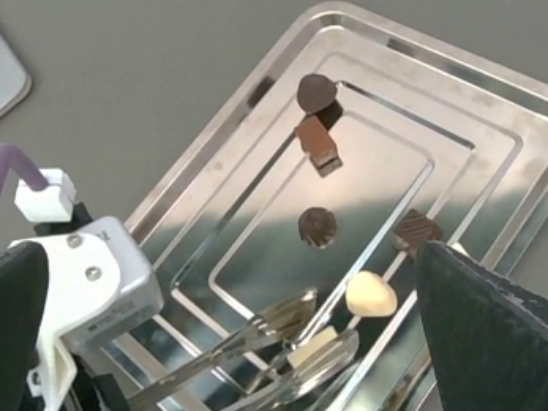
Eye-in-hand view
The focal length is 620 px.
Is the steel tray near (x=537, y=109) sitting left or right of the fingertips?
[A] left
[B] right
B

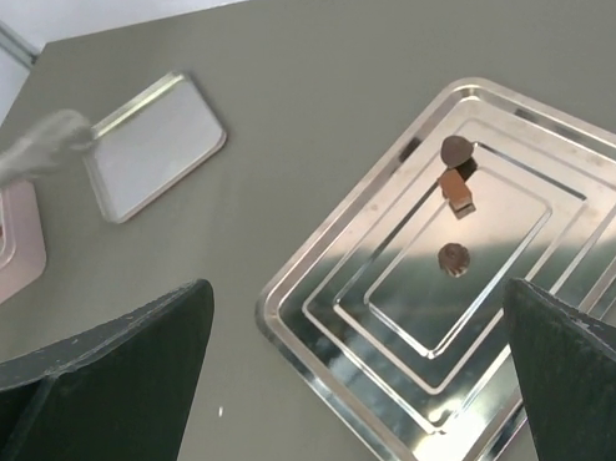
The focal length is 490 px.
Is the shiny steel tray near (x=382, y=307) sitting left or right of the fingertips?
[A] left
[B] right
B

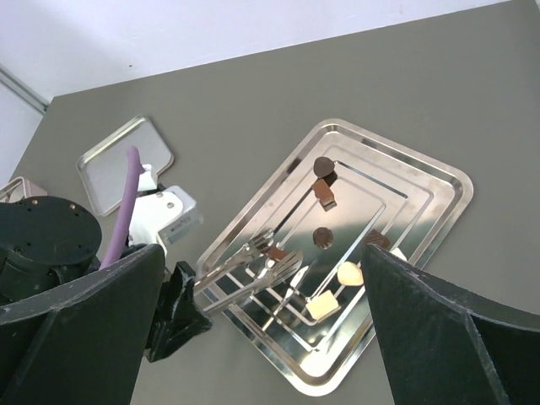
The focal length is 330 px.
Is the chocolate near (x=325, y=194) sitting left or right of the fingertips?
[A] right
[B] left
A

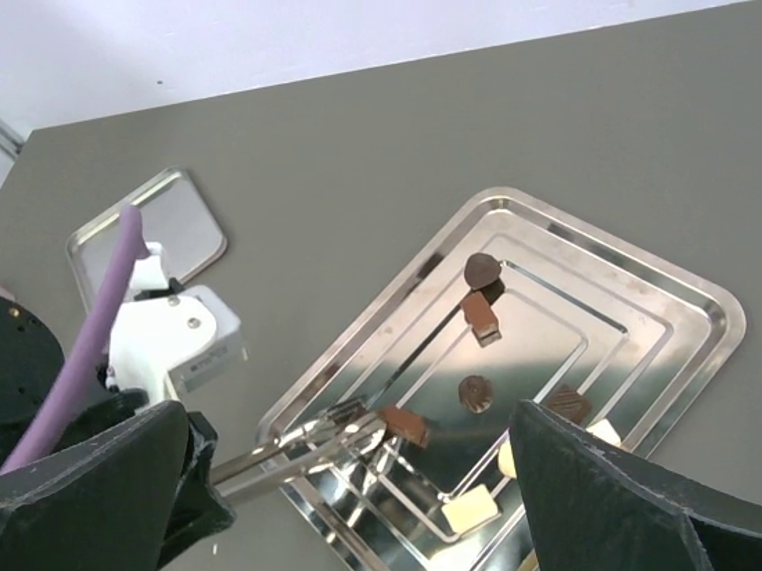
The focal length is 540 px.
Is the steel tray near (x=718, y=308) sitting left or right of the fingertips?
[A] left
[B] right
B

